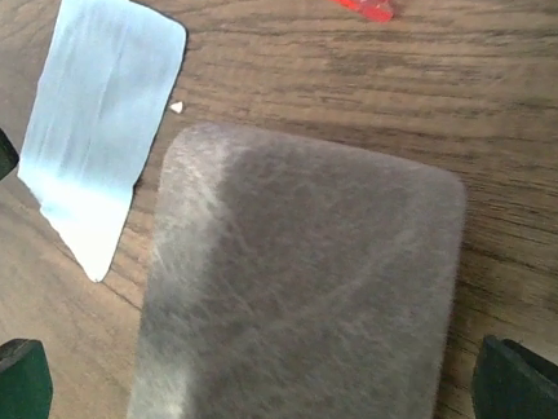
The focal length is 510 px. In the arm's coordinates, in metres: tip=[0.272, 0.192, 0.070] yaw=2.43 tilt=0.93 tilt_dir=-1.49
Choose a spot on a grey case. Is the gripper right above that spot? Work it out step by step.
Grey case: at (302, 270)
Where the gripper would land: (261, 369)
Error right in the picture ~ 0.013 m
Error up in the picture ~ 0.018 m
Picture right, in the arm's axes = (cos(yaw), sin(yaw)) = (cos(2.43), sin(2.43)) = (-0.757, 0.653)
Picture up, in the arm's axes = (-sin(yaw), cos(yaw)) = (-0.653, -0.757)
Move = error right * picture right + error up * picture up = 0.013 * (-0.757, 0.653) + 0.018 * (-0.653, -0.757) = (-0.022, -0.005) m
Target = tip + move = (0.272, 0.192) + (-0.022, -0.005) = (0.250, 0.187) m
Distance to move = sqrt((-0.022)**2 + (-0.005)**2) = 0.023 m
Lined up (within 0.02 m)? 0.023 >= 0.02, so no
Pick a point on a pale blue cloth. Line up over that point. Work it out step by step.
Pale blue cloth: at (116, 52)
Where the gripper would land: (261, 369)
Error right in the picture ~ -0.154 m
Error up in the picture ~ 0.129 m
Picture right, in the arm's axes = (cos(yaw), sin(yaw)) = (cos(2.43), sin(2.43)) = (-0.757, 0.653)
Picture up, in the arm's axes = (-sin(yaw), cos(yaw)) = (-0.653, -0.757)
Move = error right * picture right + error up * picture up = -0.154 * (-0.757, 0.653) + 0.129 * (-0.653, -0.757) = (0.032, -0.198) m
Target = tip + move = (0.272, 0.192) + (0.032, -0.198) = (0.304, -0.006) m
Distance to move = sqrt(0.032**2 + (-0.198)**2) = 0.201 m
Lined up already (within 0.02 m)? 0.201 >= 0.02, so no
